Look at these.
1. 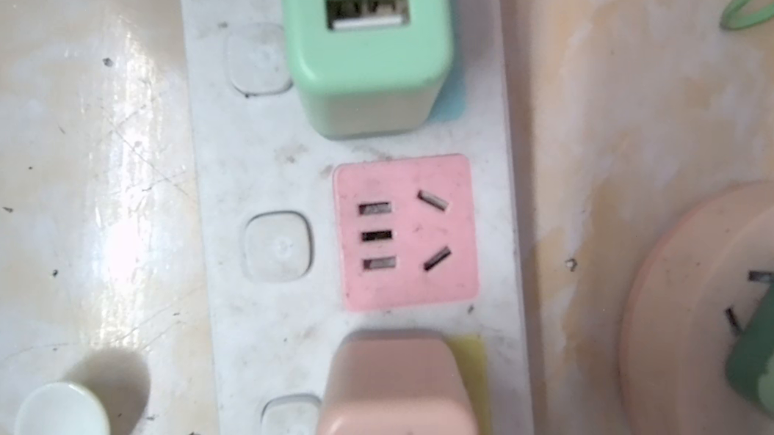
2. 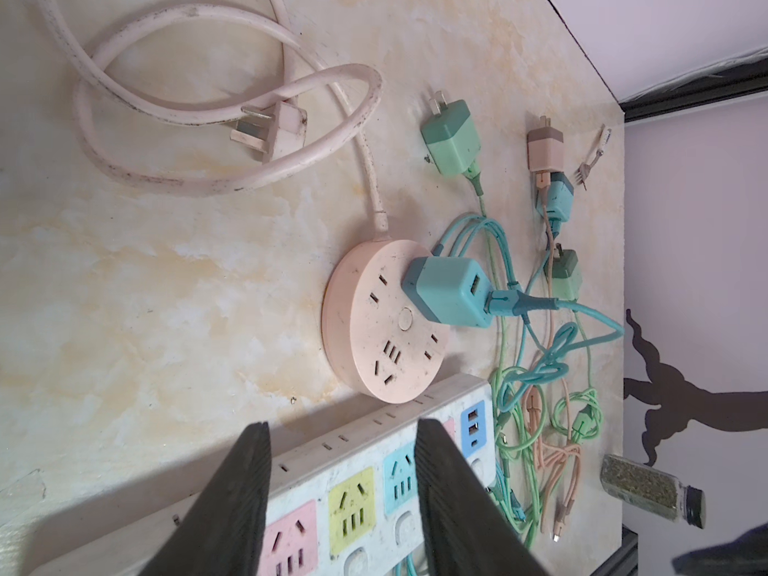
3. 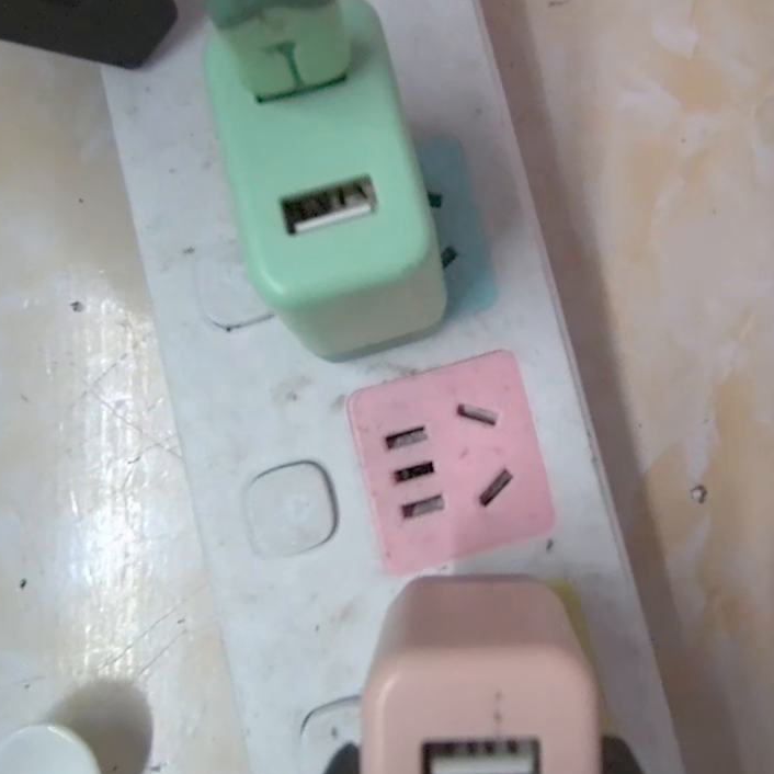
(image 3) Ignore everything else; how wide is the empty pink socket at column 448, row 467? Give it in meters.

Around 0.033 metres.

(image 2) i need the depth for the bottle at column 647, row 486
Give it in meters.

Around 0.508 metres.

